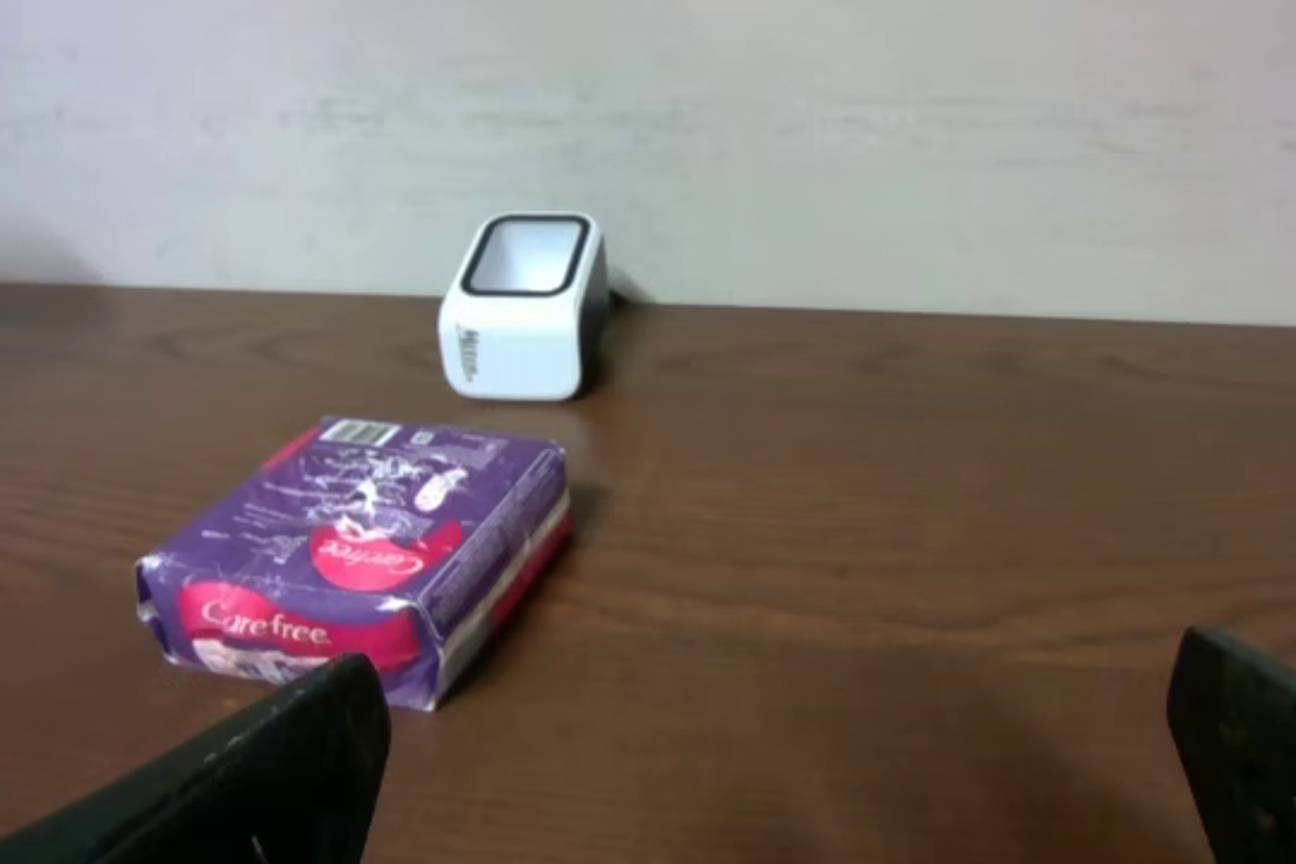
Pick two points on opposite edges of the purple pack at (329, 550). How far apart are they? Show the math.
Actual size ≈ 13.1 cm
Edge pixels: (184, 527), (530, 582)
Apparent size = sqrt((530 - 184)^2 + (582 - 527)^2) = 350 px
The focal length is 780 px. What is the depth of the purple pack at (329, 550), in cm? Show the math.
Distance from the camera = focal length * actual size / apparent size = 780 * 13.1 / 350 = 29.2 cm
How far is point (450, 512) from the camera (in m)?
0.299
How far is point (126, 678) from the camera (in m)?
0.306
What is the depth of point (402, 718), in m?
0.289
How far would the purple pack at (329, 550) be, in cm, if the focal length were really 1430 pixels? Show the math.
Distance from the camera = focal length * actual size / apparent size = 1430 * 13.1 / 350 = 53.5 cm
